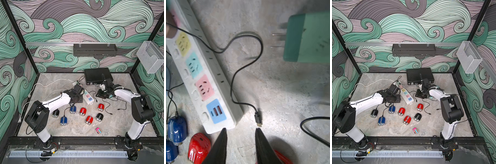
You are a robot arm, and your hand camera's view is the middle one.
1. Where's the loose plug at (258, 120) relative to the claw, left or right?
right
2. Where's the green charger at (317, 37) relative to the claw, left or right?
right
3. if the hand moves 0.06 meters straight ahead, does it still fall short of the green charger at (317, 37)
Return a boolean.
false
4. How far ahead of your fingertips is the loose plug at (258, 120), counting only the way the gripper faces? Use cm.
approximately 4.2 centimeters
